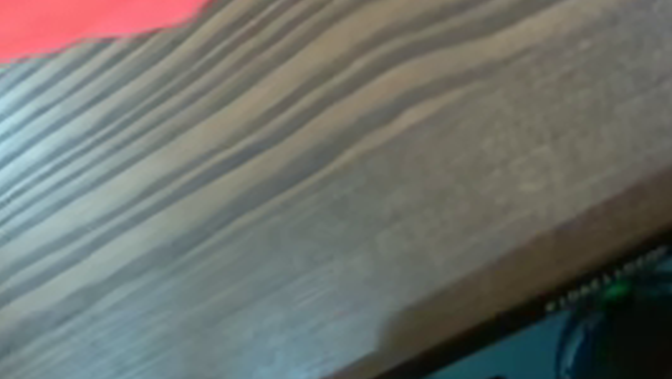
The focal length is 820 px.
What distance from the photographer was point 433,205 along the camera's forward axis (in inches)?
13.08

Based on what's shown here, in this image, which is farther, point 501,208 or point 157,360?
point 157,360

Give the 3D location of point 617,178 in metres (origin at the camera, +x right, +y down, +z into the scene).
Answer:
(0.099, -0.005, 0.325)

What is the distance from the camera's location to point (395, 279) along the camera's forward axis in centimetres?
34.2

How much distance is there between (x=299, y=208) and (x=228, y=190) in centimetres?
2.9

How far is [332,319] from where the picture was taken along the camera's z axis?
34.9 centimetres

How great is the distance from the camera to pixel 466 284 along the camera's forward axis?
34.1cm

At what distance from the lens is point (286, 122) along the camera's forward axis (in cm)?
32.6

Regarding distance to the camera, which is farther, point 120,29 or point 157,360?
point 157,360

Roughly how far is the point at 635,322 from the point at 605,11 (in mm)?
106

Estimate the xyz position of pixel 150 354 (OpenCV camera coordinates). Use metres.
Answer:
(-0.082, 0.073, 0.359)

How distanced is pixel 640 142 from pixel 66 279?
9.21 inches

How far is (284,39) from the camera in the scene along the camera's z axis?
0.316 m

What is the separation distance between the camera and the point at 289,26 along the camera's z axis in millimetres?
315

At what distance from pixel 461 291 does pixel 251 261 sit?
8.3 centimetres

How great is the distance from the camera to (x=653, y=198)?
327 mm

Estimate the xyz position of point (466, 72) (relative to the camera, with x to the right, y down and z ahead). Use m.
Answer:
(0.046, -0.044, 0.316)

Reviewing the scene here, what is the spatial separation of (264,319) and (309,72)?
0.349ft

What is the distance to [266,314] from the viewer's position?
35.0cm

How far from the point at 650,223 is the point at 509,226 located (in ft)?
0.159

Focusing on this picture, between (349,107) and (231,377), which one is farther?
(231,377)
